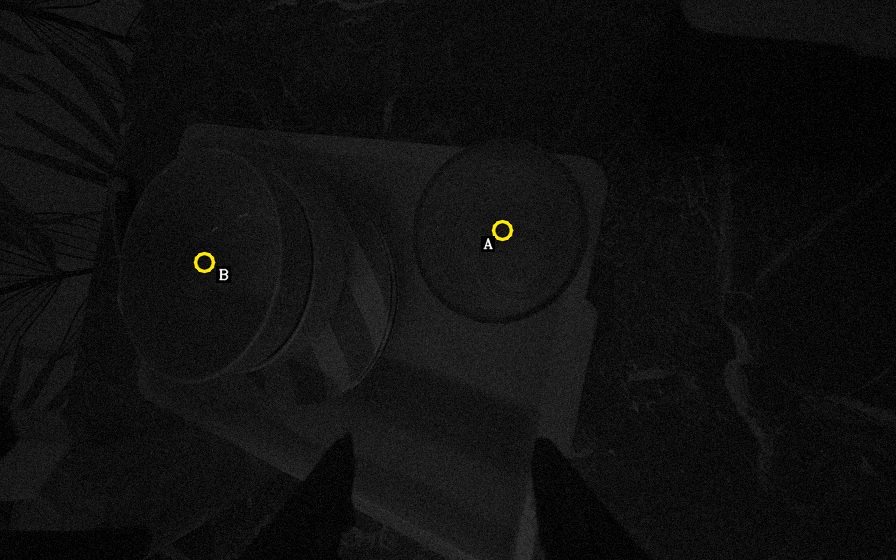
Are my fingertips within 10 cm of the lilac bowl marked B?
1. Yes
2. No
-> 2
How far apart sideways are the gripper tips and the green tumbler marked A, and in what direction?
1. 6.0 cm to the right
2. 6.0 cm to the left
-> 1
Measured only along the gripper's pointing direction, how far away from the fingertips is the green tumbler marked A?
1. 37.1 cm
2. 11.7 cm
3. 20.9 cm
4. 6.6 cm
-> 3
